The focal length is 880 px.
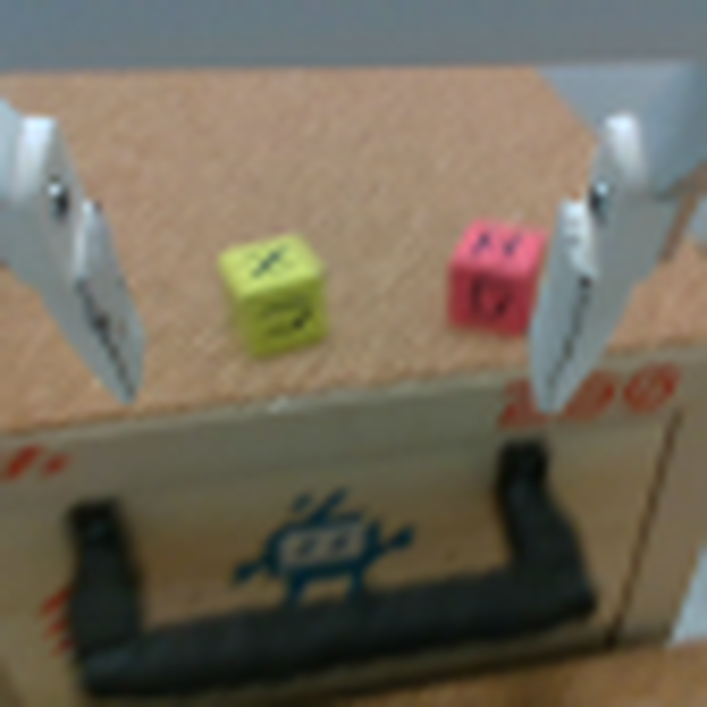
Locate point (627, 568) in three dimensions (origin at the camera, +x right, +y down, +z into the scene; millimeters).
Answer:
(142, 115, 480)

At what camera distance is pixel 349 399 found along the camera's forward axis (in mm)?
362

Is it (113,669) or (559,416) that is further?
(559,416)

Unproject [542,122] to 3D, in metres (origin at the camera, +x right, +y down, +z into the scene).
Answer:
(0.112, -0.145, 0.551)

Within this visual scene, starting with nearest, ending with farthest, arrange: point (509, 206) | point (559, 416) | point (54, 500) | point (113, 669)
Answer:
point (113, 669), point (54, 500), point (559, 416), point (509, 206)

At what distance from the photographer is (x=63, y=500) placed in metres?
0.368

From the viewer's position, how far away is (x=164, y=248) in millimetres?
439

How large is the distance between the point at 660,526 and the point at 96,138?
0.388 m

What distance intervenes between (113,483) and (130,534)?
34 mm

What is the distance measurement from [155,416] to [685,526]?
28.0 cm

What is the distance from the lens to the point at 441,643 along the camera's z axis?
0.355 m

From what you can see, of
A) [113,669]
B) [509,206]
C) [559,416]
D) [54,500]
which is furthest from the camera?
[509,206]

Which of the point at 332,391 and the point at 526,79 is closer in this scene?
the point at 332,391

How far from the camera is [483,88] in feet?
1.946

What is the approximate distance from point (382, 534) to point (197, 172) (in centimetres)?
22.9

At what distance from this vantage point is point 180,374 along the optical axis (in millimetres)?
364

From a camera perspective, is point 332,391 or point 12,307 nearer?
point 332,391

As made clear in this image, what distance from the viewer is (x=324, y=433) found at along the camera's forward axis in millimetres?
372

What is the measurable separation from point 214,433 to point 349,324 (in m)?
0.077

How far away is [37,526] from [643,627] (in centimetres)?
33.9

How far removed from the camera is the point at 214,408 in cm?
35.3

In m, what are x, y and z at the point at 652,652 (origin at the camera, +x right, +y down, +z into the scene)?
(0.164, 0.168, 0.505)

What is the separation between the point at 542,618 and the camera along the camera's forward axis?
0.357 meters
